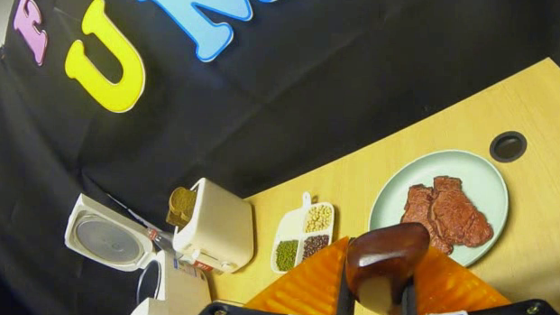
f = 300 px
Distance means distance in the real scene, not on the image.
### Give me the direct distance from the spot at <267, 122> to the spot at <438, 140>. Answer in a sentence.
The spot at <267, 122> and the spot at <438, 140> are 16.3 inches apart.

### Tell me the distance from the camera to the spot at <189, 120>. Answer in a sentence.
As far as I can tell, the spot at <189, 120> is 30.4 inches from the camera.

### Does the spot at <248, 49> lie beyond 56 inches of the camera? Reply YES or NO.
NO

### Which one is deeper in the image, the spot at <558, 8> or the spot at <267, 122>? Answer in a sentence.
Of the spot at <267, 122> and the spot at <558, 8>, the camera is farther from the spot at <267, 122>.

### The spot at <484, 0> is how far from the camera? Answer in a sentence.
The picture puts the spot at <484, 0> at a depth of 13.7 inches.

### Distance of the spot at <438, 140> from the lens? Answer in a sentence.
In camera coordinates, the spot at <438, 140> has a depth of 16.3 inches.

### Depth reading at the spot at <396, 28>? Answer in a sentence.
In camera coordinates, the spot at <396, 28> has a depth of 17.8 inches.

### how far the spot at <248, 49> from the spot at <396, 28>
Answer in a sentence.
As the crow flies, the spot at <248, 49> to the spot at <396, 28> is 12.1 inches.

